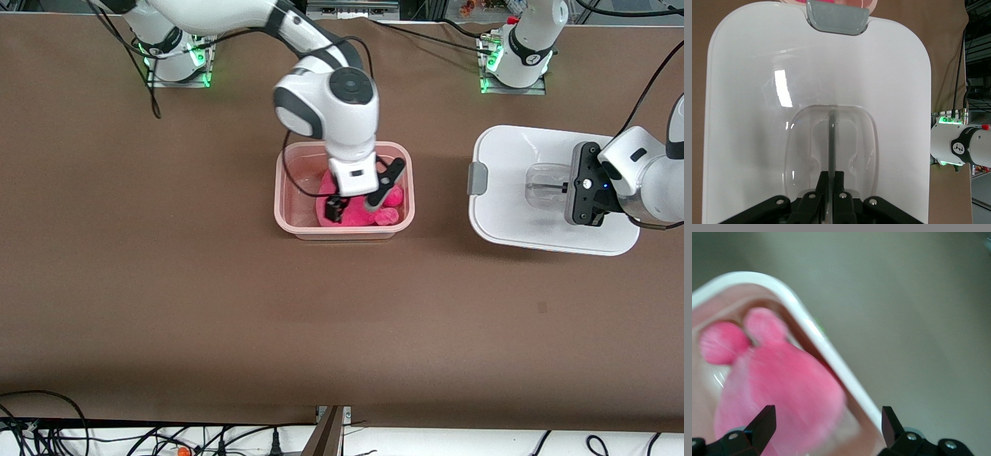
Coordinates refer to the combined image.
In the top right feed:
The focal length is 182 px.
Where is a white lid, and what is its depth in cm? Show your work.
Position in the image: (748, 117)
Edge pixels: (705, 112), (930, 116)
Apparent size = sqrt((930 - 705)**2 + (116 - 112)**2) = 225 px
Real size ~ 22.3 cm
Distance = focal length * real size / apparent size = 182 * 22.3 / 225 = 18.0 cm
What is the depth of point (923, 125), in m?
0.202
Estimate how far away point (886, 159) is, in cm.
19.9
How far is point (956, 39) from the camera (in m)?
0.724
